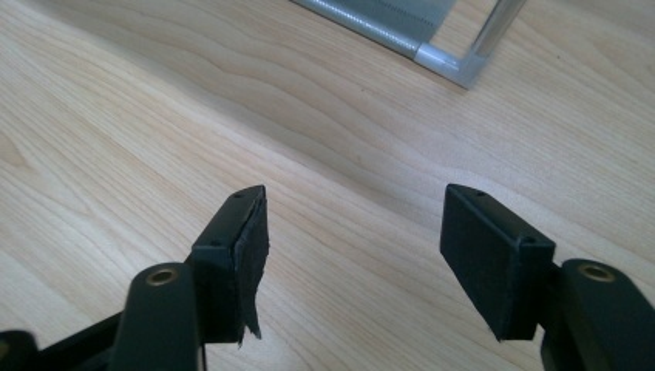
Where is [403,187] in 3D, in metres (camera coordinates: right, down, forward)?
(0.040, 0.001, 0.174)

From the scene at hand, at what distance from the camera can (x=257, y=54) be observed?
0.655 feet

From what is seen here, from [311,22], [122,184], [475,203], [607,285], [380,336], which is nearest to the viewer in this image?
[607,285]

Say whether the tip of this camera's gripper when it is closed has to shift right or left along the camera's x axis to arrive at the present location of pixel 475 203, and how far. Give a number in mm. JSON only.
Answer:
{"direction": "right", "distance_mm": 30}

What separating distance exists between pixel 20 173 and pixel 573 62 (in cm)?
31.7

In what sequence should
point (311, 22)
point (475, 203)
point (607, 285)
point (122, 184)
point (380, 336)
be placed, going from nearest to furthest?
point (607, 285) → point (475, 203) → point (380, 336) → point (122, 184) → point (311, 22)

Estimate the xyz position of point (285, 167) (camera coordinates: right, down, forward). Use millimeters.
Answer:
(-22, -9, 180)

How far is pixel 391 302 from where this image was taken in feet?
0.524

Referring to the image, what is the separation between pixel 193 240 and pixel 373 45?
149 mm

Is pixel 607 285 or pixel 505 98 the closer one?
pixel 607 285

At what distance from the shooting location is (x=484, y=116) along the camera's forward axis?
0.184 metres

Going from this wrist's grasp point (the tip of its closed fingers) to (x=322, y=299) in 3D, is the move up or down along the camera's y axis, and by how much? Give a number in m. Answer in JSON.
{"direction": "down", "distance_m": 0.048}

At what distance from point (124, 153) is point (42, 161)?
4.7 cm

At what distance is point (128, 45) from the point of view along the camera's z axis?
204mm

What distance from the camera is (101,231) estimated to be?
0.174 metres

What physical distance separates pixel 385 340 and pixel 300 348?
0.130 ft

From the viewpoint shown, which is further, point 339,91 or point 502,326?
point 339,91

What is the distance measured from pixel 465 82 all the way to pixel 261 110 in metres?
0.114

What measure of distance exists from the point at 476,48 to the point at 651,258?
0.131 m

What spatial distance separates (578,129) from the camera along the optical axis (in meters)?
0.180

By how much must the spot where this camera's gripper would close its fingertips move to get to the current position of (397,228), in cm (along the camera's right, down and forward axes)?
(2.7, 1.5, 5.7)

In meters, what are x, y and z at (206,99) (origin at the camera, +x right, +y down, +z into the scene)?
(-0.069, -0.049, 0.193)

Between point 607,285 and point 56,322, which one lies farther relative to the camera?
point 56,322

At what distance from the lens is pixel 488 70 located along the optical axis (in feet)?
0.628

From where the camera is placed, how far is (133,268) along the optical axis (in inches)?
6.61

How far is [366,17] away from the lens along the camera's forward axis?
196 millimetres

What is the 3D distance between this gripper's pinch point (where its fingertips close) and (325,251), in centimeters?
6.2
